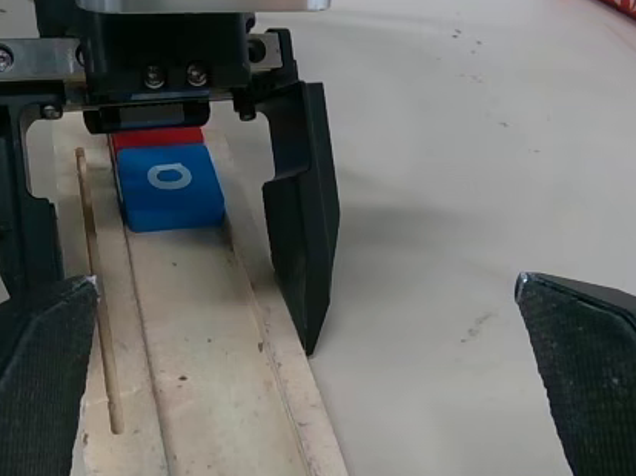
The image puts the blue block at (169, 185) at a depth of 18.8 centimeters.
The surface at (478, 111) lies at roughly 26.6 centimeters from the camera.
For the surface at (478, 229) versus the surface at (606, 330), the deeper object is the surface at (478, 229).
Relative to the camera, the surface at (163, 77) sits at a depth of 13.2 centimeters.
The scene depth at the surface at (455, 95) is 27.2 centimeters.
From the surface at (177, 314) to the blue block at (169, 185) it is 4.5 centimeters.
